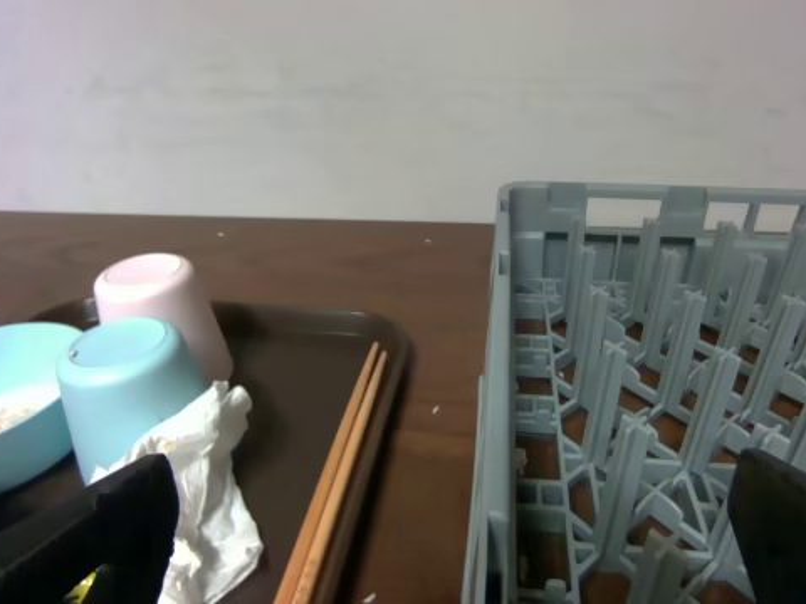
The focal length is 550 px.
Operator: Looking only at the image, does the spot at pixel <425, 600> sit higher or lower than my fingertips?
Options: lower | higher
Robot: lower
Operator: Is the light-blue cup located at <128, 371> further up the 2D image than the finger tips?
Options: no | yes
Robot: yes
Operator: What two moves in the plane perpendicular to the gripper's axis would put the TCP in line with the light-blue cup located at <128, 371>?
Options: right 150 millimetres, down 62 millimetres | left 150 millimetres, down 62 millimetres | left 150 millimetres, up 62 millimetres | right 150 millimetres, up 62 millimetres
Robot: left 150 millimetres, down 62 millimetres
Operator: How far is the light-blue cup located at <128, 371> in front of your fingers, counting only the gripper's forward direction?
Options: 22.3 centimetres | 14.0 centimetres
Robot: 14.0 centimetres
